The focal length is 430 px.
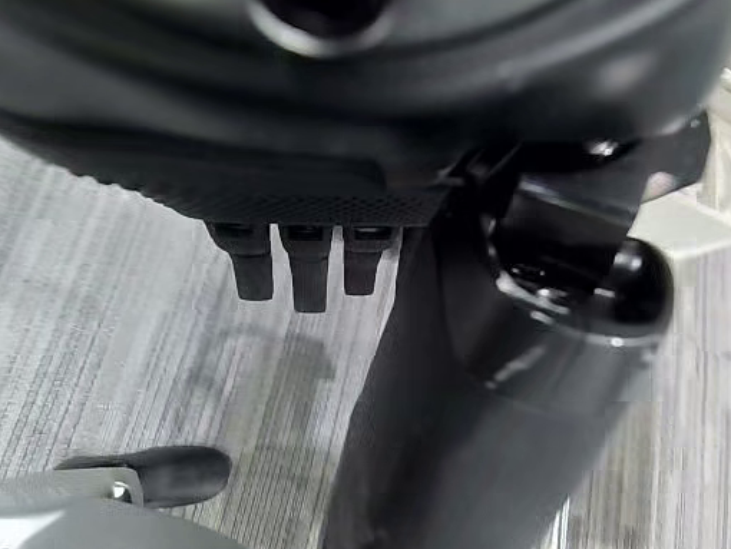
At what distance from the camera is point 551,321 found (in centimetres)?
5.2

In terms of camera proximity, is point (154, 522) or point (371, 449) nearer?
point (371, 449)

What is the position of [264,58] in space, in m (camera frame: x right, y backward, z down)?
(-0.011, -0.050, -0.024)

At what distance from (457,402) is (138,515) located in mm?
146

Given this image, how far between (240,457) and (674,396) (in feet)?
2.463

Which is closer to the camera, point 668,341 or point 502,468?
point 502,468

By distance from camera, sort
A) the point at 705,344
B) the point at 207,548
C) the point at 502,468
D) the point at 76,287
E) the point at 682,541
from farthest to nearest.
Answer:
the point at 705,344, the point at 682,541, the point at 76,287, the point at 207,548, the point at 502,468

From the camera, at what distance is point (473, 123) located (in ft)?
0.182

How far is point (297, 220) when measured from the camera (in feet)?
0.269

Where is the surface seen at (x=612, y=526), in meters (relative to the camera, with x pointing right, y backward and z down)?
(0.394, -0.694, 0.405)

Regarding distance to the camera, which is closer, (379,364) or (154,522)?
(379,364)

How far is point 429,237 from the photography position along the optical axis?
63 millimetres

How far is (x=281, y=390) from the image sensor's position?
0.579 meters

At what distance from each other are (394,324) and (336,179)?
0.024m

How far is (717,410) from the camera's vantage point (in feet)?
2.692

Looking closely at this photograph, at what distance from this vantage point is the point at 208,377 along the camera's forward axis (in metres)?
0.552

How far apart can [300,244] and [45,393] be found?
0.520 metres

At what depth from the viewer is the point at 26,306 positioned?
0.505 m

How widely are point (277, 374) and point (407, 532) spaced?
1.768ft

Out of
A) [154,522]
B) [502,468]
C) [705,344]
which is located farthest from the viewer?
[705,344]

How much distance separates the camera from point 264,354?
582mm

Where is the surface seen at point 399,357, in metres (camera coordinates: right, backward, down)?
(0.005, -0.068, 0.013)

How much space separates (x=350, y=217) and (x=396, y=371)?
1.12 inches
